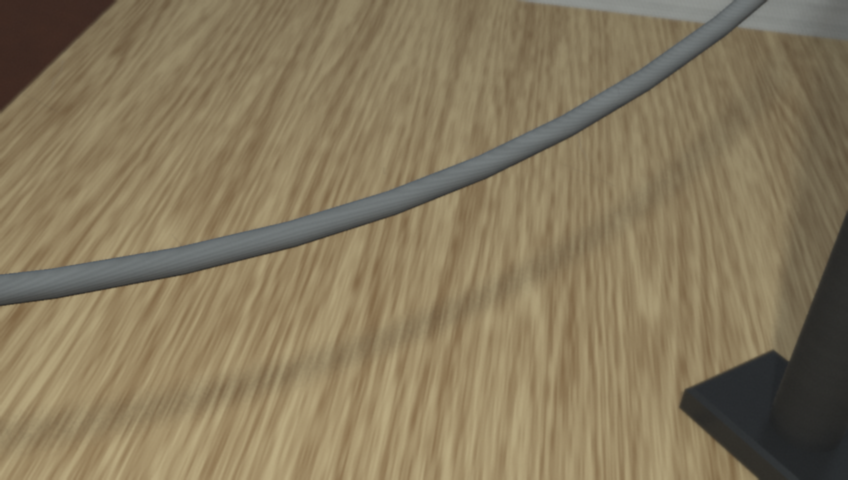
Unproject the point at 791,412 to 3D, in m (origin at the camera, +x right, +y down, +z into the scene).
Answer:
(0.145, 0.068, 0.393)

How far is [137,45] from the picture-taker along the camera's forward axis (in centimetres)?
68.6

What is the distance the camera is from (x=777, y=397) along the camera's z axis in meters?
0.403

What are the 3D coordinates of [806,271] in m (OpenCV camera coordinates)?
(0.202, 0.017, 0.525)

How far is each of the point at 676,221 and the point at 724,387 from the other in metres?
0.151

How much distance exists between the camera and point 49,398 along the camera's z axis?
1.343 feet

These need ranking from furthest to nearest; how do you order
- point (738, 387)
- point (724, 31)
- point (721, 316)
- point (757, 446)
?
point (721, 316) → point (738, 387) → point (757, 446) → point (724, 31)

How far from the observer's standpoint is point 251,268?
491 mm

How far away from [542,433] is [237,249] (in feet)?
0.820

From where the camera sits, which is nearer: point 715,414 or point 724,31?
point 724,31

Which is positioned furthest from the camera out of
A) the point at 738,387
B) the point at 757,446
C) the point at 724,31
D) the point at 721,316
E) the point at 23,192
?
the point at 23,192

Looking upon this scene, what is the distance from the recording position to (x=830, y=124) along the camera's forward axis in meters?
0.668

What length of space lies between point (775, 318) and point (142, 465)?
305 millimetres

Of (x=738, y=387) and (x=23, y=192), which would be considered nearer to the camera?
(x=738, y=387)

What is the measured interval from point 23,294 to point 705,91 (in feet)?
1.960

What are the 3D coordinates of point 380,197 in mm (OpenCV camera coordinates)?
(-9, -9, 209)

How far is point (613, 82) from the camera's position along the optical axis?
27.38 inches

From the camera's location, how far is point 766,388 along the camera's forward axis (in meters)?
0.425

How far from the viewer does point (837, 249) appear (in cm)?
35.7

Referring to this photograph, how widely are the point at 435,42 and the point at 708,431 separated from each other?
399 millimetres

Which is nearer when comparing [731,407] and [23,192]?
[731,407]

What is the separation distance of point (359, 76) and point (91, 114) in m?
0.176

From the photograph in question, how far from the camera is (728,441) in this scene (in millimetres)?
409
